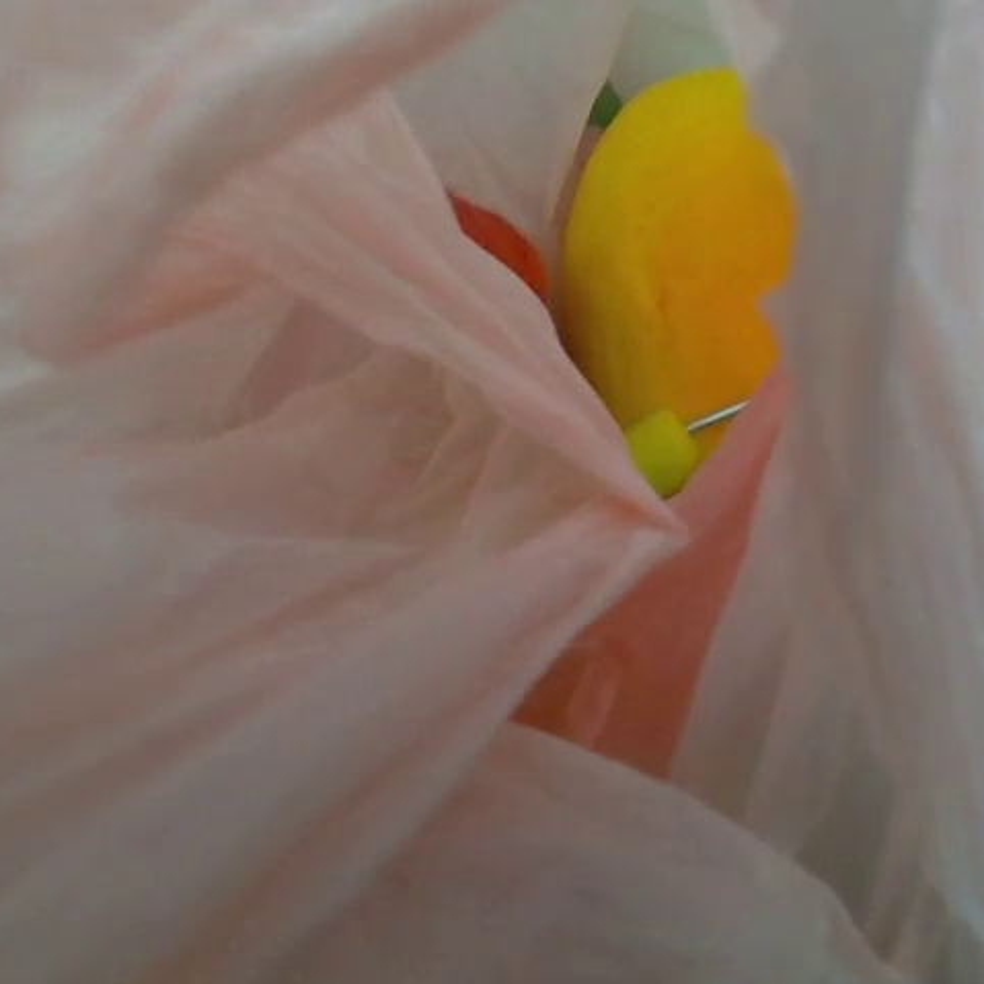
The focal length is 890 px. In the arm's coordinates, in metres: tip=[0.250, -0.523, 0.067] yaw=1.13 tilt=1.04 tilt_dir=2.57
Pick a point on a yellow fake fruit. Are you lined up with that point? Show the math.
Yellow fake fruit: pixel (674, 249)
Where the gripper would land if lowered straight down: (514, 649)
Gap right in the picture ≈ 0.033 m
Gap up in the picture ≈ 0.093 m
Picture right, in the arm's axes = (cos(yaw), sin(yaw)) = (cos(1.13), sin(1.13)) = (0.427, 0.904)
Picture up, in the arm's axes = (-sin(yaw), cos(yaw)) = (-0.904, 0.427)
Move = gap right · picture right + gap up · picture up = 0.033 · (0.427, 0.904) + 0.093 · (-0.904, 0.427) = (-0.070, 0.070) m
Target = tip + move = (0.250, -0.523) + (-0.070, 0.070) = (0.180, -0.453) m
Length of the move = √((-0.070)² + 0.070²) = 0.099 m
Lined up (within 0.02 m)? 0.099 ≥ 0.02, so no
